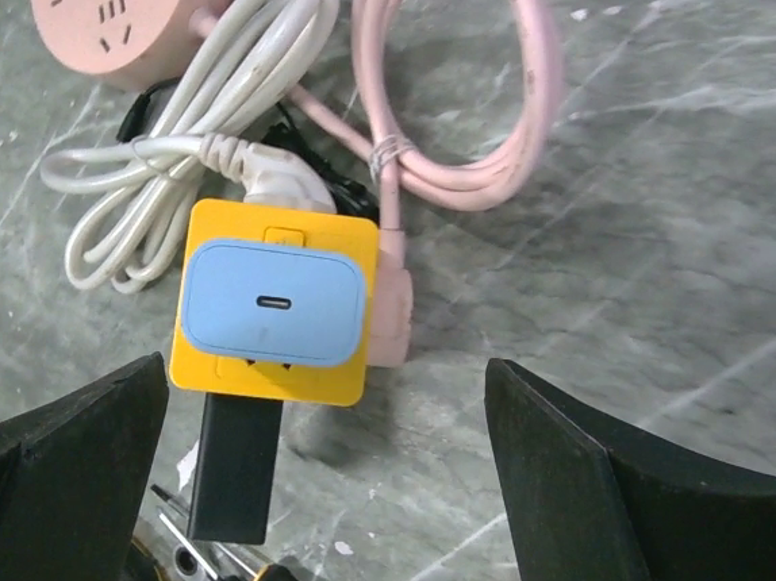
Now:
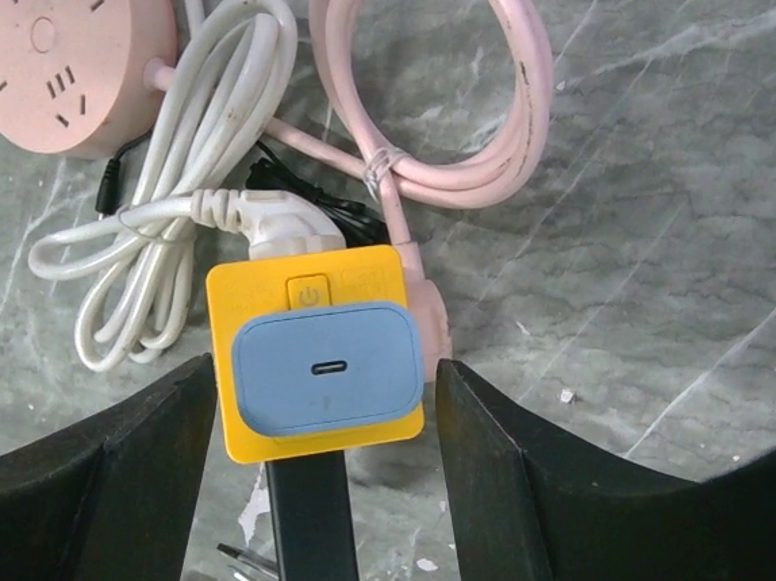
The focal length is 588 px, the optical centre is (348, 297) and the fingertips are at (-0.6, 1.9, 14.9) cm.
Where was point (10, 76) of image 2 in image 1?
out of view
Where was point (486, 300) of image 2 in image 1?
[457, 304]
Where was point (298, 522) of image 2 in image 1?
[221, 455]
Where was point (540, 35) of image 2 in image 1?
[553, 50]
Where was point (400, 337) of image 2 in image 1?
[349, 292]
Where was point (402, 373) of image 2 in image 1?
[340, 326]
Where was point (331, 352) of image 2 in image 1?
[280, 289]
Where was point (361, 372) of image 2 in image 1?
[303, 315]
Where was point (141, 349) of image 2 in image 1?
[125, 278]
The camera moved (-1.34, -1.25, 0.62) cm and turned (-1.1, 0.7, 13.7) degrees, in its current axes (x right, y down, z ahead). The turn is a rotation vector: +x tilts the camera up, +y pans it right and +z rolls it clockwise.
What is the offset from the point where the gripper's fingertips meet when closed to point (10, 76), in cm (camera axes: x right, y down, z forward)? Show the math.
Same point in image 1: out of view, so can't triangulate
Depth ≈ 26.1 cm
Right of the camera ≈ -15.2 cm
Down from the camera ≈ -9.9 cm
From the fingertips = (right, down, depth) − fingertips = (-15.2, -9.9, 26.1) − (-0.6, 1.9, 14.9) = (-14.6, -11.8, 11.2) cm
Between the fingers? no
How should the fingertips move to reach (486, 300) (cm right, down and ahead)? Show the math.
Same point in image 1: (457, 304)
Lens distortion: small
Without the rotation = (457, 304) rotated by (1.1, -0.7, -13.7) degrees = (447, 268)
Disparity in x = 447 − 486 = -39 px
Pixels from centre = 447 − 348 = 99 px
Depth = (focal length × move right − pixels from centre × move ahead) ÷ disparity = (588 × (-1.34) − 99 × 0.62) ÷ (-39) = (-787.92 − 61.38) ÷ (-39) = -849.3 ÷ (-39) = 21.8 cm
Right of the camera = (x − centre x) × depth ÷ focal length = (486 − 348) × 21.8 ÷ 588 = 5.1 cm
Down from the camera = (y − centre y) × depth ÷ focal length = (300 − 297) × 21.8 ÷ 588 = 0.1 cm
From the fingertips = (right, down, depth) − fingertips = (5.1, 0.1, 21.8) − (-0.6, 1.9, 14.9) = (5.7, -1.8, 6.9) cm
Between the fingers? no
